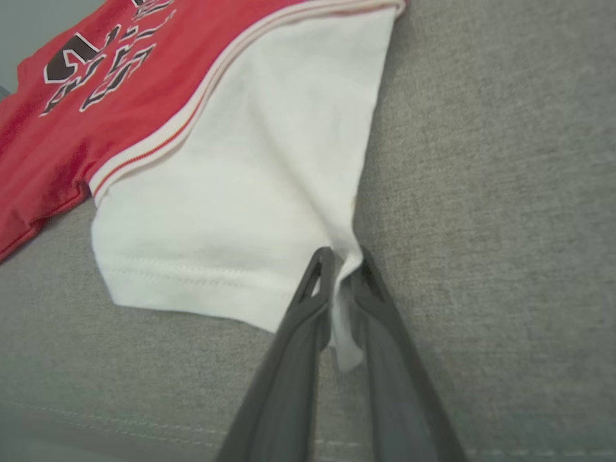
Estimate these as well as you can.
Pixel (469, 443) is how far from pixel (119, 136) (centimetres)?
18 centimetres

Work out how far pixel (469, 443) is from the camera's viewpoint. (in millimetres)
68 millimetres

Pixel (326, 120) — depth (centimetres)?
11 centimetres

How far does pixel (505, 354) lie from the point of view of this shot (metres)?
0.07 metres

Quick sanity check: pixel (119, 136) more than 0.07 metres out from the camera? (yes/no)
yes

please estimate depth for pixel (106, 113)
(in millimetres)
173 millimetres

